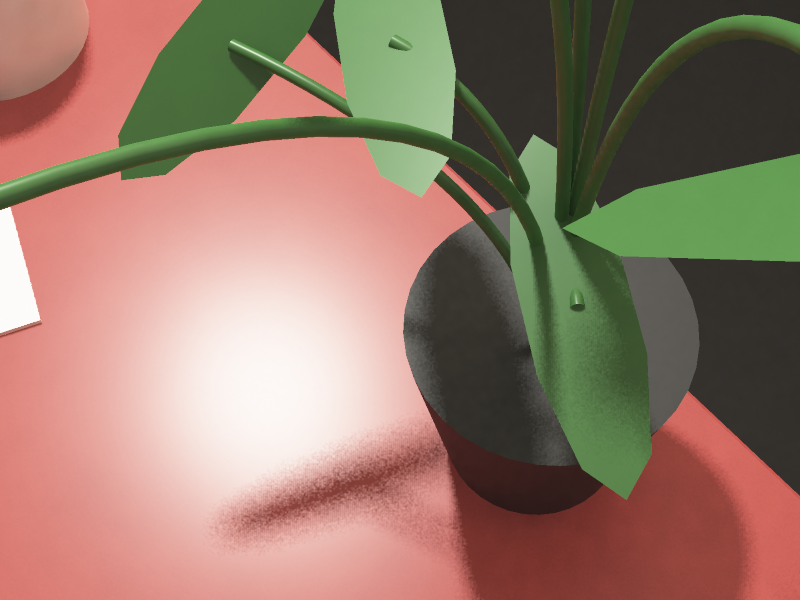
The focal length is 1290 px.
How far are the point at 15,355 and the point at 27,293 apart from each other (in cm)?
2.7

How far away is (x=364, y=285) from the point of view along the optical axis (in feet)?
1.704

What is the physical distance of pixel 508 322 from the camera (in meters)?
0.414

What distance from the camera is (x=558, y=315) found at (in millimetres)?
345

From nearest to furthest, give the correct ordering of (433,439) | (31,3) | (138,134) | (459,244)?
(138,134)
(459,244)
(433,439)
(31,3)

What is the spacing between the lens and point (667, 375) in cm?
40.4

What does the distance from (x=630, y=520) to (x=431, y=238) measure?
140 millimetres

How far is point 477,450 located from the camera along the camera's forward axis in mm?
402

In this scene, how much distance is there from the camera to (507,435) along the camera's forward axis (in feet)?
1.298

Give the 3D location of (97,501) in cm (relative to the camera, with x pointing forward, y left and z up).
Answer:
(47.8, 11.2, -7.4)

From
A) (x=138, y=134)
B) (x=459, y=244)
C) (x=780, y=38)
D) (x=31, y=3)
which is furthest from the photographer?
(x=31, y=3)

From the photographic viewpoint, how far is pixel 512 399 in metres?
0.401

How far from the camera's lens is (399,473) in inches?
18.92

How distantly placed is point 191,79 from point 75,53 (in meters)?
0.217

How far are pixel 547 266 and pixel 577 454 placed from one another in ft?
0.171

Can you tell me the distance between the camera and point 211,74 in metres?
0.381

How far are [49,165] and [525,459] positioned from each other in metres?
0.267

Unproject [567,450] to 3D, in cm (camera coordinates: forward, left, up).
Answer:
(39.3, -5.1, -4.6)

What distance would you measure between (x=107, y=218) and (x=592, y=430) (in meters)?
0.274

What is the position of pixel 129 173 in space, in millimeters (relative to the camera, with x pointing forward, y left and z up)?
(388, 81, 38)

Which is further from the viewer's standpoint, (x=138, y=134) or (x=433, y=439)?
(x=433, y=439)

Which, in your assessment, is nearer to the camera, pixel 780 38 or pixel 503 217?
pixel 780 38
